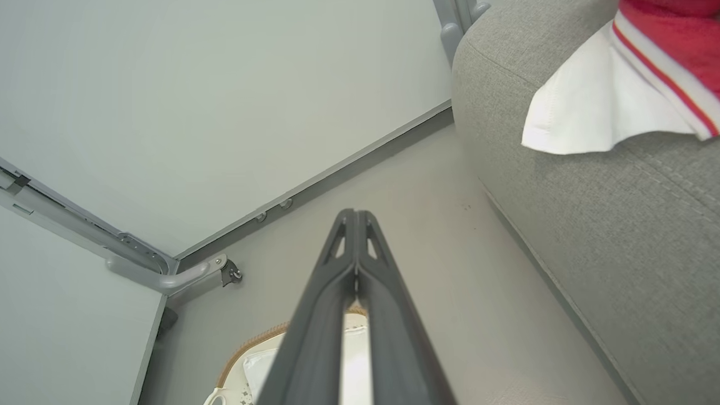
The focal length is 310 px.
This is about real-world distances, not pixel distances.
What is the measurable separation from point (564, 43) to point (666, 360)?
24.4 cm

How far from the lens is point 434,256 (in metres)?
0.587

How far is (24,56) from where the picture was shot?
0.487 meters

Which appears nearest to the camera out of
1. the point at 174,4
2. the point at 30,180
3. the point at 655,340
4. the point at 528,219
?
the point at 655,340

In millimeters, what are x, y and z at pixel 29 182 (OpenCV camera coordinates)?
(-767, -45, 648)

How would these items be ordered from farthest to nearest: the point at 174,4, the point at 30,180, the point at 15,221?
the point at 30,180, the point at 15,221, the point at 174,4

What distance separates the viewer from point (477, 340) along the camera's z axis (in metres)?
0.469

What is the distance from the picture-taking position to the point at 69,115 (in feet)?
1.897

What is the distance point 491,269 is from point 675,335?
0.338 metres

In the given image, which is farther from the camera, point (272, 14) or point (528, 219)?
point (272, 14)

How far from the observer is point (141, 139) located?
2.114 ft

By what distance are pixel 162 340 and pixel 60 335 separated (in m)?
0.303

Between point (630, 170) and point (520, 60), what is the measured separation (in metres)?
0.148

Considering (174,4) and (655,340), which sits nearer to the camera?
(655,340)

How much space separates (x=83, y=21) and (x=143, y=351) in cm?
69.6

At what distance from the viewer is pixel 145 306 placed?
2.434 feet

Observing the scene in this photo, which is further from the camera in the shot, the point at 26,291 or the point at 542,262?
the point at 26,291

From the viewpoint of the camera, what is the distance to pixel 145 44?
20.72 inches

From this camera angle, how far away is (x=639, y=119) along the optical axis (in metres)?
0.181

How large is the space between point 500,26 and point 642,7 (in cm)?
17.0

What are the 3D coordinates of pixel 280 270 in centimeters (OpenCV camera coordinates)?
(-19.9, 17.1, 76.7)

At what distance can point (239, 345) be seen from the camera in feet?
2.252

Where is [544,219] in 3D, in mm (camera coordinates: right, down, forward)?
(169, 16, 288)
